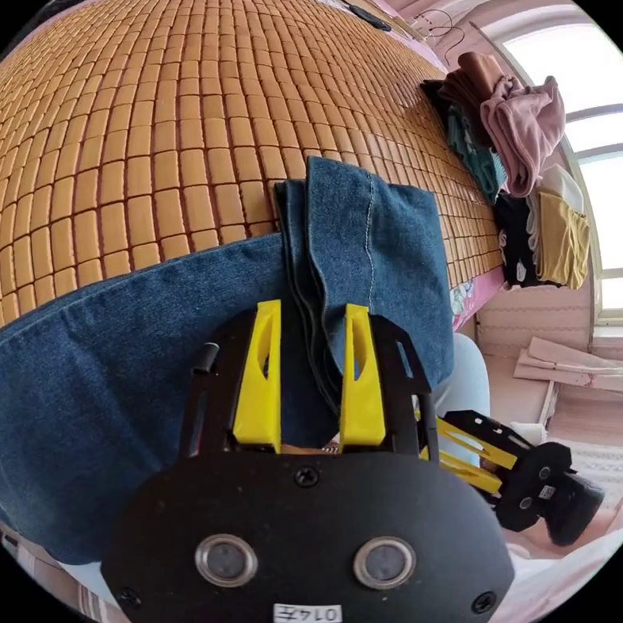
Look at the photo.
Q: Estimate the camera's range to pixel (463, 380). (in centimeters)
A: 30.4
Q: how far between pixel (314, 261) and pixel (242, 181)
(in centimeters)
A: 10.6
Q: If you measured from the camera, would pixel (156, 414) or pixel (242, 181) be closer?
A: pixel (156, 414)
